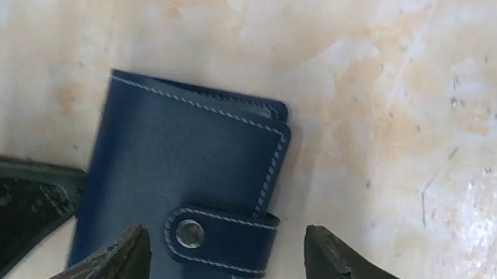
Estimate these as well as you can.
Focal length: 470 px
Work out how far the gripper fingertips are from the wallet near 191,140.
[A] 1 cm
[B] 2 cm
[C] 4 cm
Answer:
C
